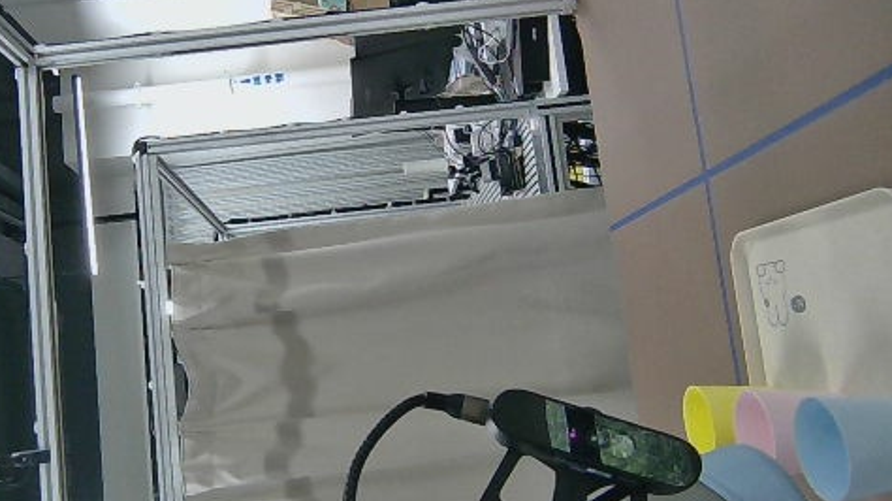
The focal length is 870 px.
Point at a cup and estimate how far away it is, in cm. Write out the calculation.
Pixel: (860, 447)
Edges: (866, 398), (866, 496)
Apparent size = 496 - 398 = 98 px
Actual size ≈ 7.0 cm
Depth = focal length * actual size / apparent size = 870 * 7.0 / 98 = 62.1 cm
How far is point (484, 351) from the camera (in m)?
1.968
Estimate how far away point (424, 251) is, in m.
1.990
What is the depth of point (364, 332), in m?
1.988
